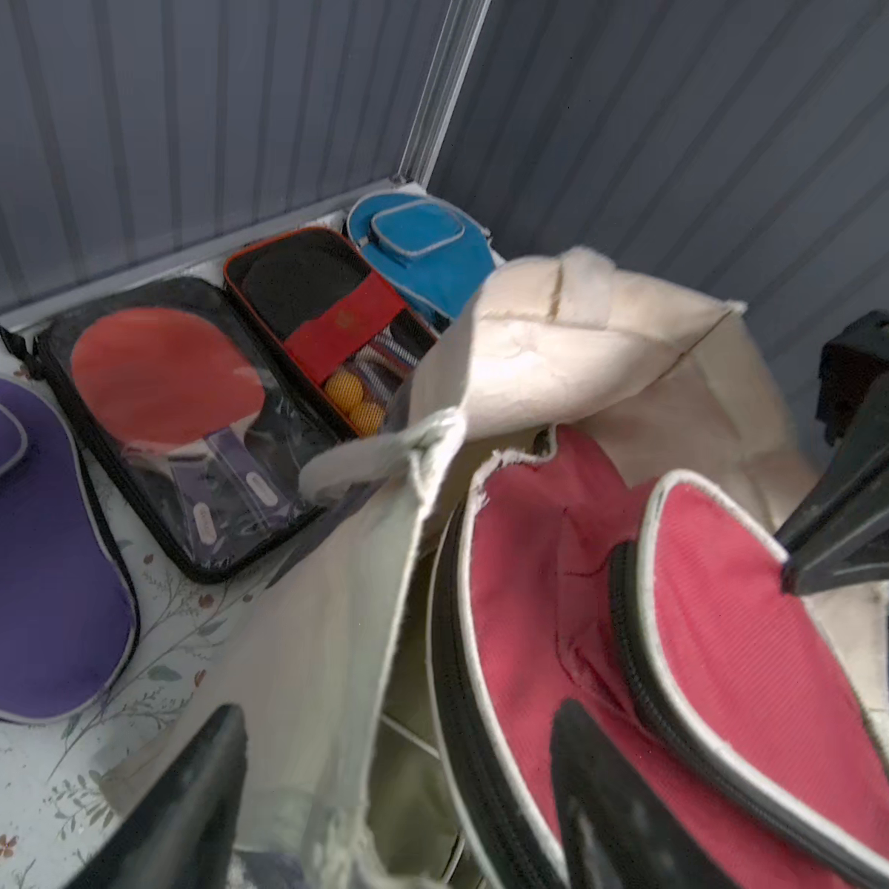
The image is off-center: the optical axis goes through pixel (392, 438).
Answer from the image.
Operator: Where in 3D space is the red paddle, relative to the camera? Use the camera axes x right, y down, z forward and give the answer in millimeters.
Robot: (-204, -51, 445)
